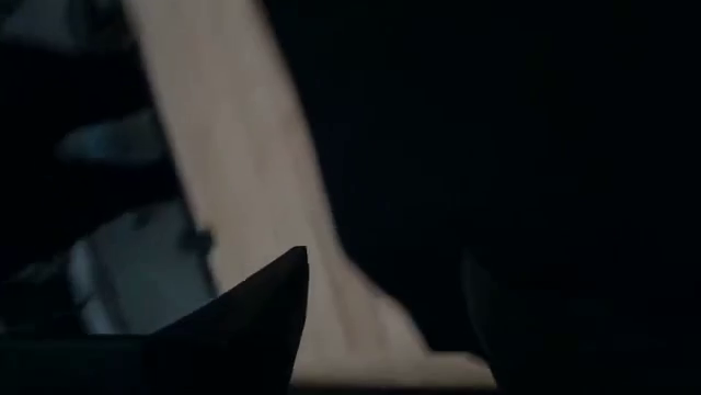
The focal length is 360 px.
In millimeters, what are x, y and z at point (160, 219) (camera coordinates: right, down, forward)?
(-893, 96, 1657)

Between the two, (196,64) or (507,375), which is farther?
(196,64)

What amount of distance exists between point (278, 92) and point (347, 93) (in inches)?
2.78

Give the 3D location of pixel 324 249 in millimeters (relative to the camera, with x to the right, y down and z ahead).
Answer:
(-24, 48, 342)

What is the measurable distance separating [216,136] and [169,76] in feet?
0.289

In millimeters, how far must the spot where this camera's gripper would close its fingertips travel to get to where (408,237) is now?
199

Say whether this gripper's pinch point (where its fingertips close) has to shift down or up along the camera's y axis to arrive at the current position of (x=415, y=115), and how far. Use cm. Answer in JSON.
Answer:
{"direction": "up", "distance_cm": 8.5}

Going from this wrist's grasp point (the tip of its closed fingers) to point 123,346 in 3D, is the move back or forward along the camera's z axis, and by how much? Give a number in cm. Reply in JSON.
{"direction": "back", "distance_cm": 7.5}

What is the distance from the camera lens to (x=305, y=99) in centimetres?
31.8

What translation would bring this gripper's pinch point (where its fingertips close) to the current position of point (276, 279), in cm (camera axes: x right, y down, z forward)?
(-2.7, -0.1, -2.9)

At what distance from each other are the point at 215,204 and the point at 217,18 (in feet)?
0.621

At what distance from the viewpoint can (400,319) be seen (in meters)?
0.323

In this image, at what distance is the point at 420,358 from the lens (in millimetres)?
322

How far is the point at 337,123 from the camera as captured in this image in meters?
0.310

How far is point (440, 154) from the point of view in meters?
0.279

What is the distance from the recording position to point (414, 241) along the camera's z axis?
302mm

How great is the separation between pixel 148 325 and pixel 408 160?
2077 mm

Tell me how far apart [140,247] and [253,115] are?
174.7 cm

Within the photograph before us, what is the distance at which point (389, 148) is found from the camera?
0.968ft

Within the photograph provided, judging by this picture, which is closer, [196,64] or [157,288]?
[196,64]

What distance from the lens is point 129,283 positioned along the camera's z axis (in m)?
1.875

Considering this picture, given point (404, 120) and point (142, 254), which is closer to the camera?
point (404, 120)

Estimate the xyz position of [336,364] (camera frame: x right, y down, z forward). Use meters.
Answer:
(-0.014, 0.171, 0.365)

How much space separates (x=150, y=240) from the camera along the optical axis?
172.2 cm

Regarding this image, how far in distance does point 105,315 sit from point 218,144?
2.224 m

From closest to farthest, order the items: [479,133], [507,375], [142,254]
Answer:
[507,375] → [479,133] → [142,254]

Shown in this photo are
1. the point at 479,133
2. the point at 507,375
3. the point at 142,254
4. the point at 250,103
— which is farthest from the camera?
the point at 142,254
